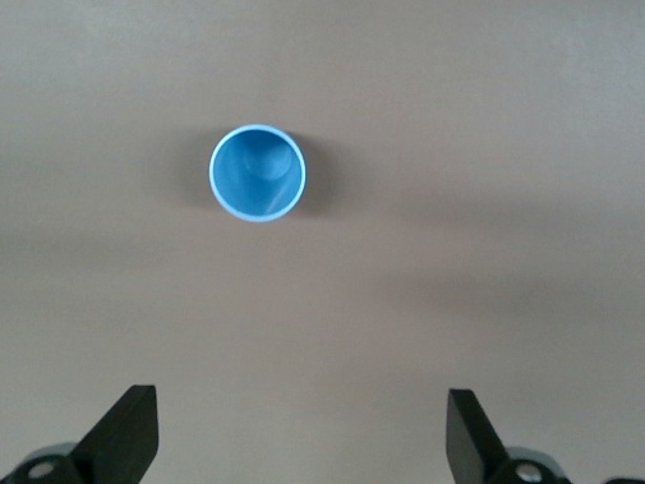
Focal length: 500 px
Tell me the distance between the camera and the point at (569, 387). Answer in mm. Answer in JSON.
Answer: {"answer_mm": 577}
Along the viewing direction, how far away is the point at (517, 372)? Answer in mm. Answer in JSON.
Answer: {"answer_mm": 572}
Based on this photo, what's the distance between the point at (629, 31) and the point at (569, 387)? Answer in mm. Answer in JSON.
Answer: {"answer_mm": 395}
Estimate depth: the point at (113, 446). Answer in mm. Answer in JSON.
Answer: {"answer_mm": 125}
Who's farther from the camera here, the point at (330, 476) or the point at (629, 31)? Answer in JSON.
Answer: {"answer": "point at (330, 476)"}
How far into the scene is the point at (182, 304), counting from the camera? Answer in mm. Answer in JSON.
Answer: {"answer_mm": 551}
Can you tell how far the point at (346, 381) is from the camera? Answer in mm. Answer in JSON.
Answer: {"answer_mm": 578}
